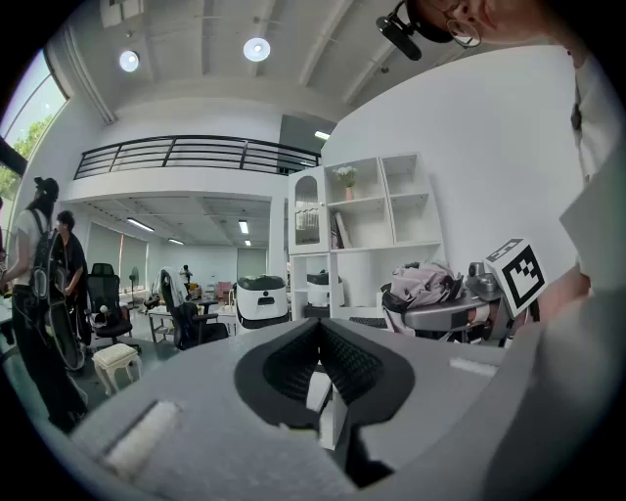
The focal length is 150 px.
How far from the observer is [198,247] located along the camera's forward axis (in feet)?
16.376

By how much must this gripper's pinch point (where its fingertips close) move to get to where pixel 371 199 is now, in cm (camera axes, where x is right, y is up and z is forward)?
(35.4, 36.8, 78.0)

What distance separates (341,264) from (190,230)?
4893 millimetres

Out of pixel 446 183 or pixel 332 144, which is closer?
pixel 446 183

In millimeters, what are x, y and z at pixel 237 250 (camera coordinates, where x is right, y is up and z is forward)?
(-3043, -118, 5402)

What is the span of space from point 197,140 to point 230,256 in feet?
14.302

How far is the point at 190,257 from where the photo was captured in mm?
4826

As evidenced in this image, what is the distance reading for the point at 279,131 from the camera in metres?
2.798

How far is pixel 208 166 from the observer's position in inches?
81.97

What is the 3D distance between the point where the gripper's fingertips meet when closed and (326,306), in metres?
1.009

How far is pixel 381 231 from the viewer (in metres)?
1.067

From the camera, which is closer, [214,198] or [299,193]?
[299,193]

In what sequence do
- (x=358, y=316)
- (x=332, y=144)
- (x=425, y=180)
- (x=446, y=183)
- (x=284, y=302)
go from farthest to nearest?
(x=332, y=144)
(x=284, y=302)
(x=358, y=316)
(x=425, y=180)
(x=446, y=183)

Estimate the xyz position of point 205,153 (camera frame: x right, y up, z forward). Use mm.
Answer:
(-1991, 1738, 2063)

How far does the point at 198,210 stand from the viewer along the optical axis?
285.7cm

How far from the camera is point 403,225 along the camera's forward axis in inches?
39.96

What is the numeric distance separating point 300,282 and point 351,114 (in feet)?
8.382

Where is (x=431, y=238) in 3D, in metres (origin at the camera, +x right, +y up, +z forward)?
(0.757, 0.063, 0.810)

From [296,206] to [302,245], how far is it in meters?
0.292

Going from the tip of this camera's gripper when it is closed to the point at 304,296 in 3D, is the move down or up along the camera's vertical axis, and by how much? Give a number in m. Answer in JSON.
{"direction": "down", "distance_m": 0.339}

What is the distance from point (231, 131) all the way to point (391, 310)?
3737 mm

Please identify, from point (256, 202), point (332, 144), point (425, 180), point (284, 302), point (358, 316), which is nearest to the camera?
point (425, 180)

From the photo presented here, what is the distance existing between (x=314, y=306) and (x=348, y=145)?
7.051 ft

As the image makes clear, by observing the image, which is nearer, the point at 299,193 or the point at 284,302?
the point at 299,193

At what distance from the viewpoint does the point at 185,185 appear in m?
1.780

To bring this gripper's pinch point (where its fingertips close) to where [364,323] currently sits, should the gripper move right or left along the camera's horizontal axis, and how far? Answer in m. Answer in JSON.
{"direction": "right", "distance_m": 0.315}

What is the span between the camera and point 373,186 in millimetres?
1129
